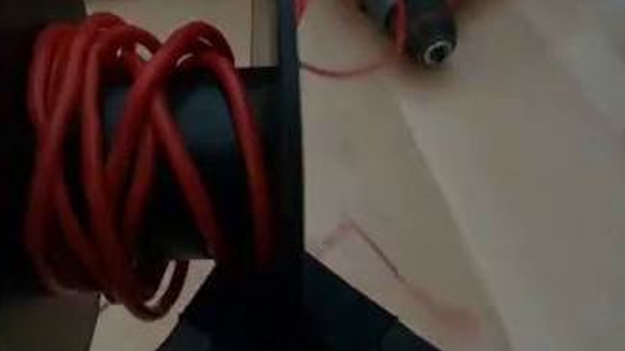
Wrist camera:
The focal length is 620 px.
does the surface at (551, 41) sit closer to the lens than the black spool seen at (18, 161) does No
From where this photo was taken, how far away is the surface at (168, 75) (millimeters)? 100 mm
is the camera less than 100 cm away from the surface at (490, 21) Yes
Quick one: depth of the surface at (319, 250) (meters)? 0.377 m
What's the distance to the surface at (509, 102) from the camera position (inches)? 18.1 in
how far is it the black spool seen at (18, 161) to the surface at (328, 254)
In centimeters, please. 29.0 cm
